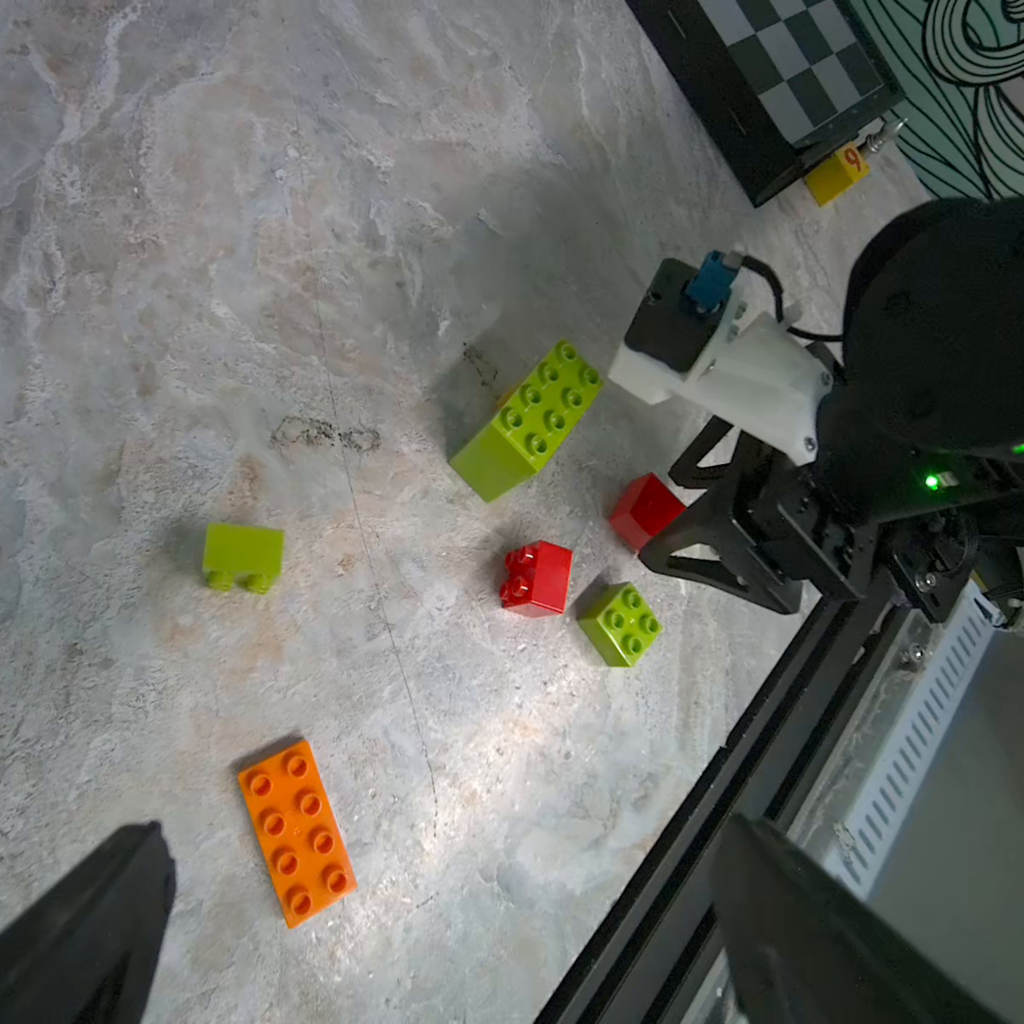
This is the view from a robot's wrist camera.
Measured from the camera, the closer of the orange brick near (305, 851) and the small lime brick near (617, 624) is the orange brick.
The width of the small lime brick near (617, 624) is 3.6 centimeters.
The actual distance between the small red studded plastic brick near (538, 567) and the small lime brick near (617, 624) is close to 6.1 centimeters.
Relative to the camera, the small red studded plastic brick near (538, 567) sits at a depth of 29.0 centimeters.
